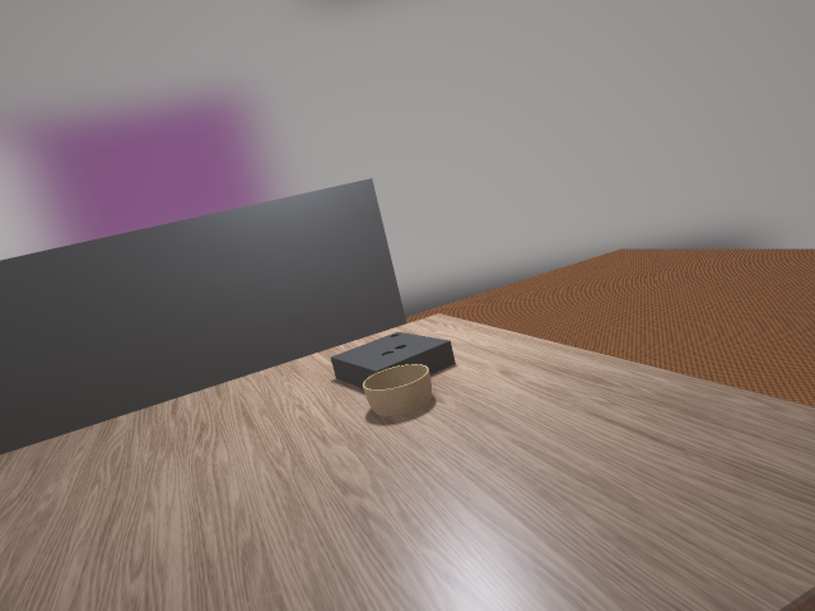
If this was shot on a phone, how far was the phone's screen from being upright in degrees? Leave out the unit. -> 11
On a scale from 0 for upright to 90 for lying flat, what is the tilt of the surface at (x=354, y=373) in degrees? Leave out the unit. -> 0
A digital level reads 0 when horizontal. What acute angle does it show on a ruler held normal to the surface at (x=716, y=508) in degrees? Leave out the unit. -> 90
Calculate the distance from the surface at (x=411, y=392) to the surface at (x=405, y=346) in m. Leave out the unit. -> 0.18
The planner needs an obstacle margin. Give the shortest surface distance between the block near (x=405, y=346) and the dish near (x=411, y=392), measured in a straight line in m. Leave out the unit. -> 0.01
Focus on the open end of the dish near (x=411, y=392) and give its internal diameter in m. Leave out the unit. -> 0.08
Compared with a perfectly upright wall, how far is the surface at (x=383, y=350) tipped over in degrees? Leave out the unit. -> 89
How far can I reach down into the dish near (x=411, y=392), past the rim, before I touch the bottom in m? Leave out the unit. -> 0.03
